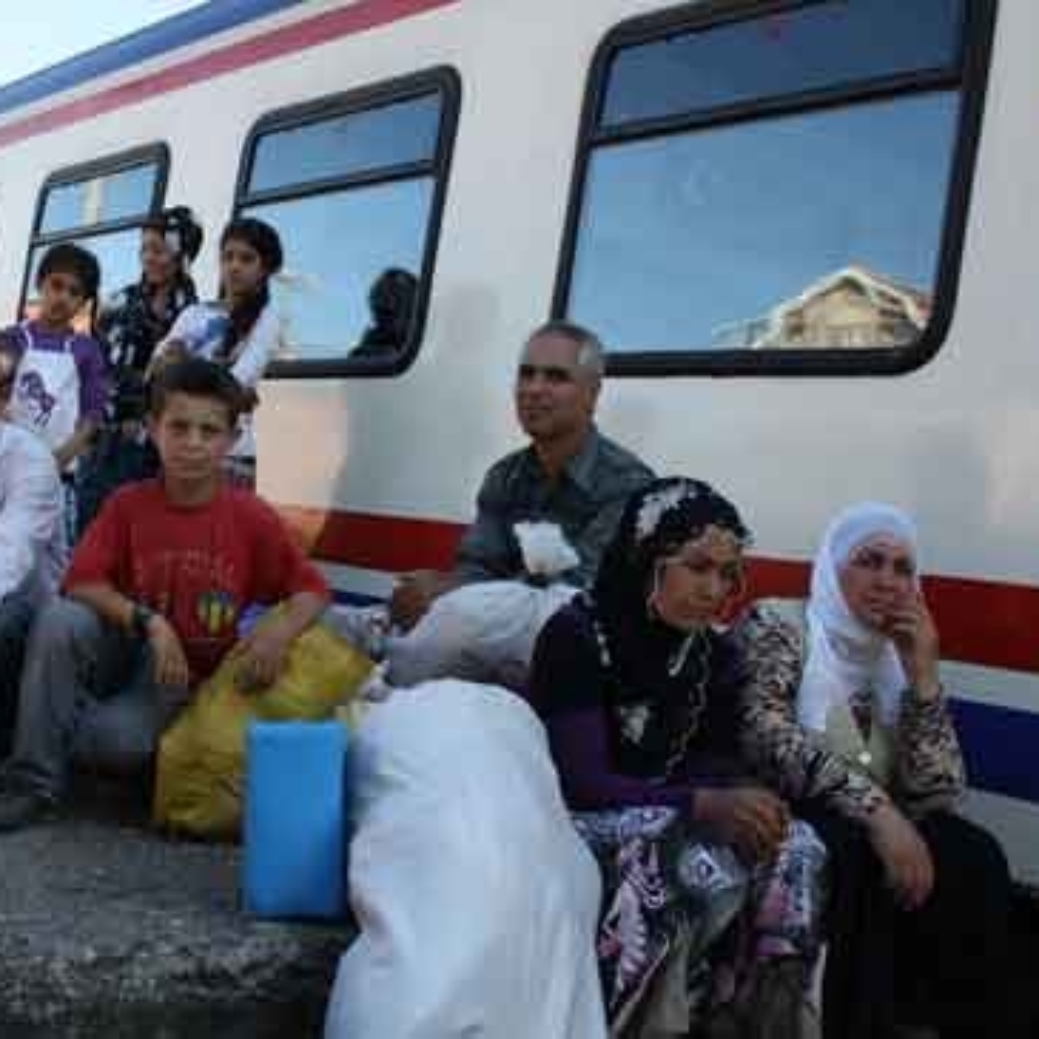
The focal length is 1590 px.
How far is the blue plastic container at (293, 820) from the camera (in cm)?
283.6
